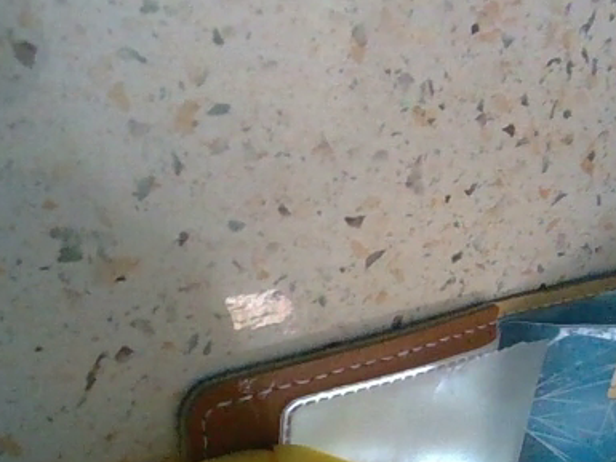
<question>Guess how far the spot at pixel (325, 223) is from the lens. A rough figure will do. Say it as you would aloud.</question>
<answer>nine centimetres</answer>
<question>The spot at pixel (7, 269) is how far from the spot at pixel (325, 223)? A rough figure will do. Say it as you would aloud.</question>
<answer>four centimetres</answer>
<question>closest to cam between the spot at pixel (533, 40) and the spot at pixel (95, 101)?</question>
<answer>the spot at pixel (95, 101)</answer>
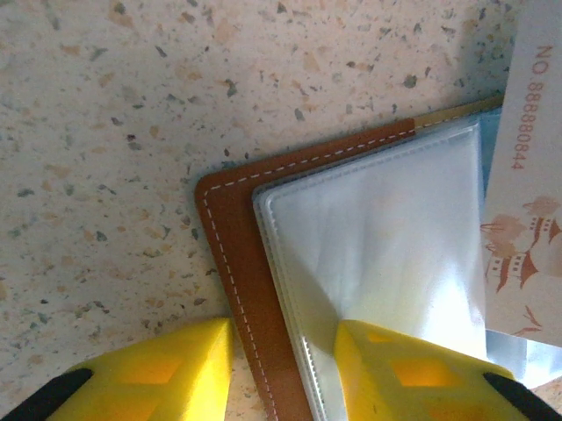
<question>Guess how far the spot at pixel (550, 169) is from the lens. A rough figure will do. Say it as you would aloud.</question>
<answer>eight centimetres</answer>
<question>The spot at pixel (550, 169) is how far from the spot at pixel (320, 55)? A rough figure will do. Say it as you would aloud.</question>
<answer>six centimetres</answer>
